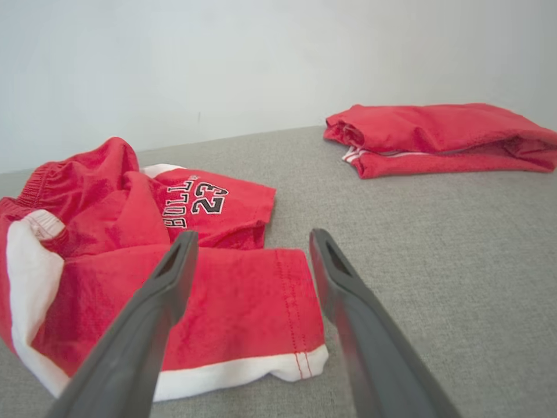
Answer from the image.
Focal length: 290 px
What's the z-distance of the folded garment seen at <443, 137> from the camera? -> 29.2 centimeters
How far does the shorts seen at <135, 231> lie from the point of view of this shot? -> 20.5 centimeters
Of the surface at <322, 379> and the surface at <33, 231>, which has the smaller depth? -> The surface at <322, 379>
How far does the surface at <400, 357> lie from the point of view of this shot? -> 6.1 centimeters
Am I right that the surface at <278, 396> is closer to the camera than the surface at <469, 215>, or not? True or false? -> True
Estimate the distance that separates the shorts seen at <135, 231> and the folded garment seen at <443, 137>. -> 29.6 centimeters
What's the camera depth reading for the surface at <87, 246>? -> 21.4 centimeters
how far between the surface at <120, 212> and the surface at <469, 215> -> 29.0 centimeters
